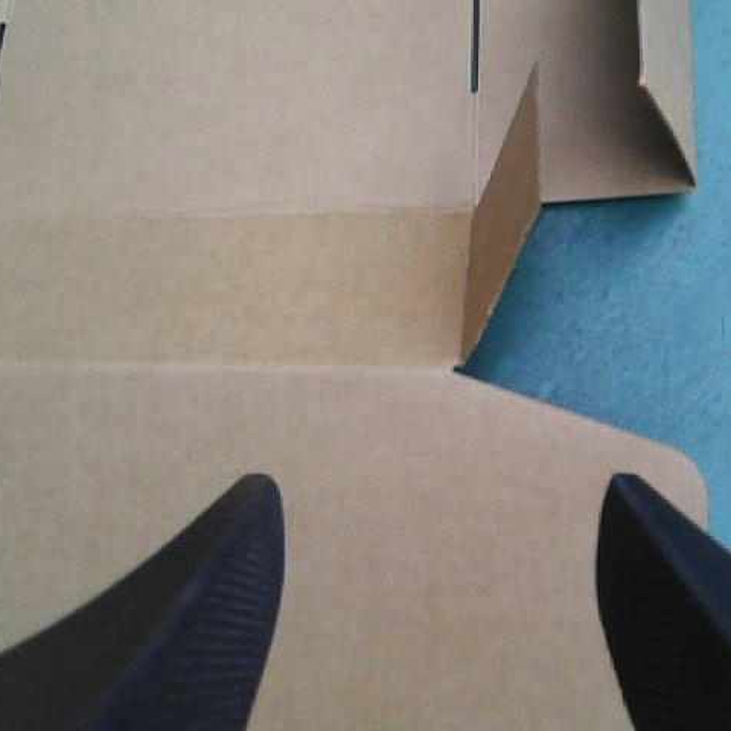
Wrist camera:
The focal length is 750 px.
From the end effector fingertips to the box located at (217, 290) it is 266 millimetres.
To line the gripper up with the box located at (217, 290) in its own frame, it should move 103 millimetres left and 37 millimetres down.
